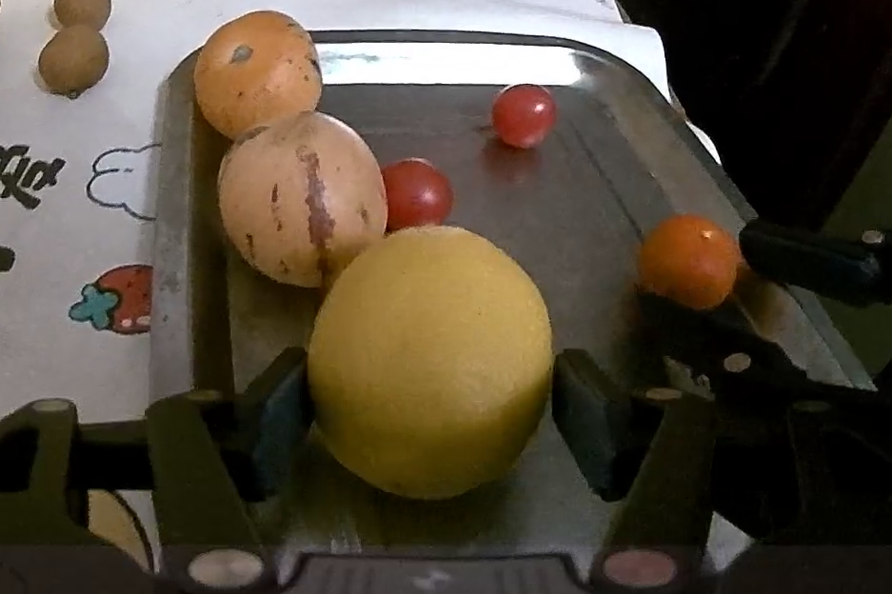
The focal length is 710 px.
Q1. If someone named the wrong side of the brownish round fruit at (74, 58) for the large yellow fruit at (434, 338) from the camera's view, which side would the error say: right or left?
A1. left

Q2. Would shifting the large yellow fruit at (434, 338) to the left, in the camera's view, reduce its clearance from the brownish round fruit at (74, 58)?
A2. yes

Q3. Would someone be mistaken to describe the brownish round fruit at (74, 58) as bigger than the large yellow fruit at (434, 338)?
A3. yes

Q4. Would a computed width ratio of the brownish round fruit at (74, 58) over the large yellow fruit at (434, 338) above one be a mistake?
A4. yes

